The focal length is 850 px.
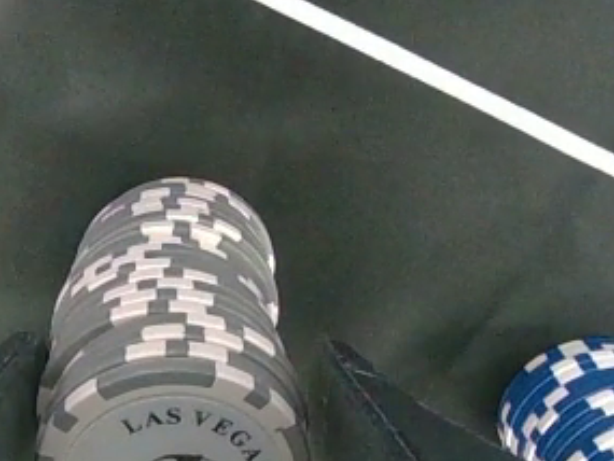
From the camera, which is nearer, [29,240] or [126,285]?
[126,285]

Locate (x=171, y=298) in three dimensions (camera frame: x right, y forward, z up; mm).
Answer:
(-20, 124, -10)

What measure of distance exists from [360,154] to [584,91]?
0.045 metres

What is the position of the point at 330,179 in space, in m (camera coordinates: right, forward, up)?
(0.004, 0.176, 0.010)

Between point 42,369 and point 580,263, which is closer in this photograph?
point 42,369

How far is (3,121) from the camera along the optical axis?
16.0 cm

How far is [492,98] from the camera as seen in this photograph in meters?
0.173

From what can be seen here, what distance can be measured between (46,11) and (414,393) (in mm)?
118

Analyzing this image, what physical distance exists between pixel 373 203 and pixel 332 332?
0.106ft

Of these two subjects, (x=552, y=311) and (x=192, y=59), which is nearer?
(x=192, y=59)

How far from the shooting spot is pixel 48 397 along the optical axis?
118mm

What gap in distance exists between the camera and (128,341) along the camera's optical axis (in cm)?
11.4

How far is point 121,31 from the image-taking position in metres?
0.156

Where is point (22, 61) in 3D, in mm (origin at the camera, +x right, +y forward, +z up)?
(-54, 156, 32)

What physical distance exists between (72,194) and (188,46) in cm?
3.8

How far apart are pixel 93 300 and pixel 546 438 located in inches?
4.19

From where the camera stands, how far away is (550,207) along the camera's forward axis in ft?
0.610

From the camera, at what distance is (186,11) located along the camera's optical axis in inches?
6.17

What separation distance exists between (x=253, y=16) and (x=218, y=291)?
0.188 ft

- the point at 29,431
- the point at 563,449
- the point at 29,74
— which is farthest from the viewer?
the point at 563,449

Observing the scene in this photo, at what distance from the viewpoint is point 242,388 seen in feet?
0.363

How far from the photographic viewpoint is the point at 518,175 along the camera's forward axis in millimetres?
182

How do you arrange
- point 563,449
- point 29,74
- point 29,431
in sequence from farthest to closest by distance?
point 563,449, point 29,74, point 29,431
